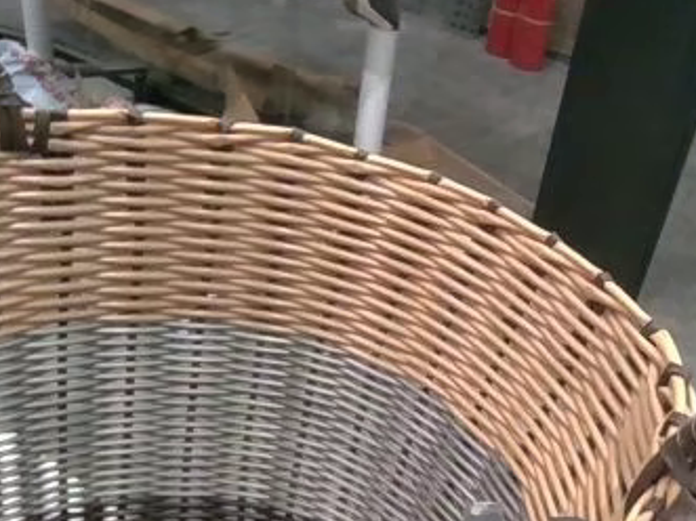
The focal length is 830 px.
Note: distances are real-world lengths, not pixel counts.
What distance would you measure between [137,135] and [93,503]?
0.619 ft

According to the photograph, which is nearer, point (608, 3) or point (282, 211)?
point (282, 211)

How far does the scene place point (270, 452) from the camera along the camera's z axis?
438mm

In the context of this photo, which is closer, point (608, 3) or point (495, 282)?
point (495, 282)

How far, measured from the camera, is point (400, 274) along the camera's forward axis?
0.400 m

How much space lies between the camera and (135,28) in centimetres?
259.5

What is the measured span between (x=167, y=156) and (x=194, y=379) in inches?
4.41

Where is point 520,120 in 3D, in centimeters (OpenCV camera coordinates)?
(45.3, -36.5, 215.6)

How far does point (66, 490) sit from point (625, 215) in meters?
1.497

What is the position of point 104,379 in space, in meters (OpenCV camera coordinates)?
(-0.117, 0.059, 0.422)

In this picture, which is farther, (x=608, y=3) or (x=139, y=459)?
(x=608, y=3)

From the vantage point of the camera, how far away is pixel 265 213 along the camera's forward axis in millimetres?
410

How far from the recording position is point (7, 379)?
0.403 meters

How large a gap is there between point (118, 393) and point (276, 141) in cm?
14.7

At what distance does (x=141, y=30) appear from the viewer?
2.574 meters

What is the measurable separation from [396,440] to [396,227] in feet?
0.340

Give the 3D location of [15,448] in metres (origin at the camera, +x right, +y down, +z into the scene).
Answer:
(-0.156, 0.090, 0.414)

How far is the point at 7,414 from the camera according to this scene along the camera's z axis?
16.06 inches

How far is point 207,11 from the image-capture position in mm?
2582

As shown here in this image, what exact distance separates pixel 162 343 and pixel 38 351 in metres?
0.055

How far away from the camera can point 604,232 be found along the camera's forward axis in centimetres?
177.5
